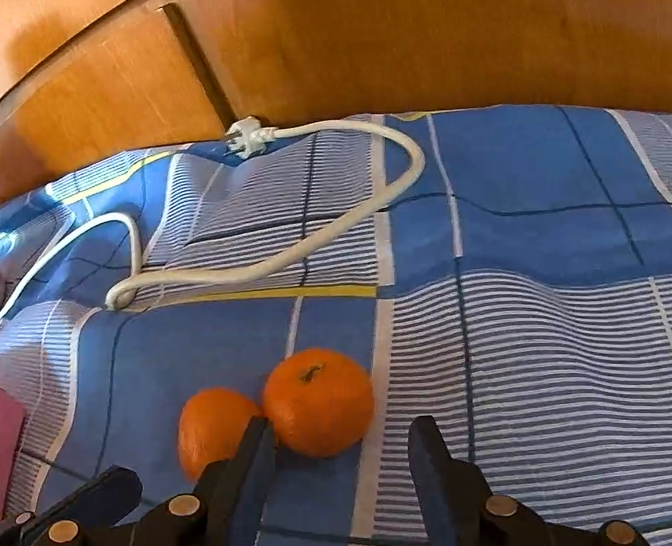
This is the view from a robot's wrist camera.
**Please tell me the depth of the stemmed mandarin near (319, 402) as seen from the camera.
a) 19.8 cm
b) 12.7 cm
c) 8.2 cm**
b

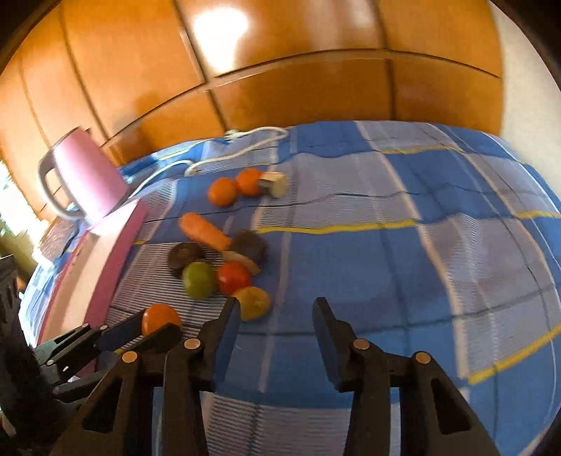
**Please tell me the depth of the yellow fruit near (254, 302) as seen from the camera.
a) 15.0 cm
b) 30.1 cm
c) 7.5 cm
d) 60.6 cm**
a

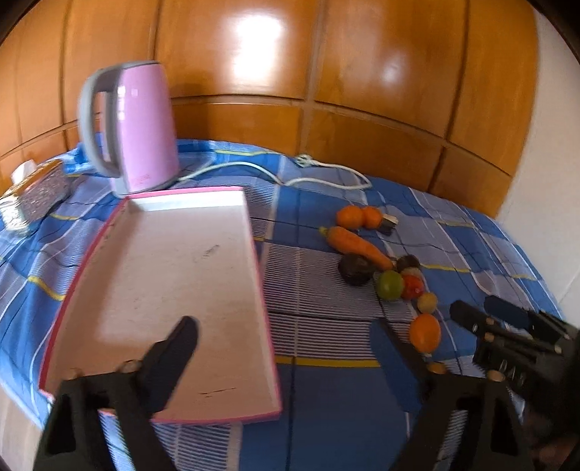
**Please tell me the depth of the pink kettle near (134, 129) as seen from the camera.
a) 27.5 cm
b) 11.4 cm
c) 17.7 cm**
a

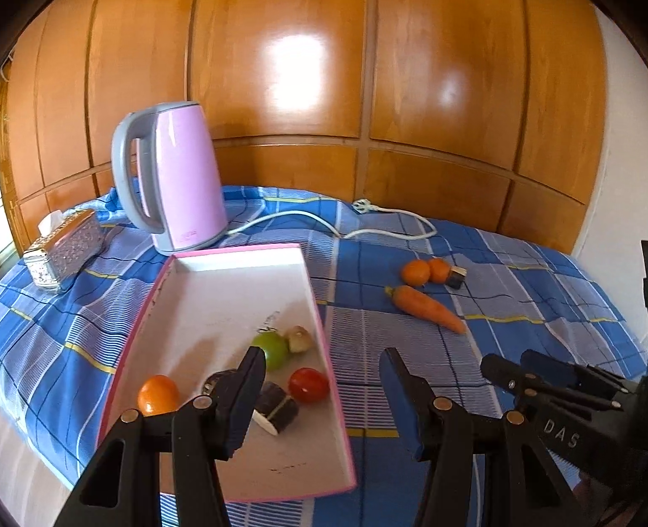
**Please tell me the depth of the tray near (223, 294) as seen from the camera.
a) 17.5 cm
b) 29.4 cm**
b

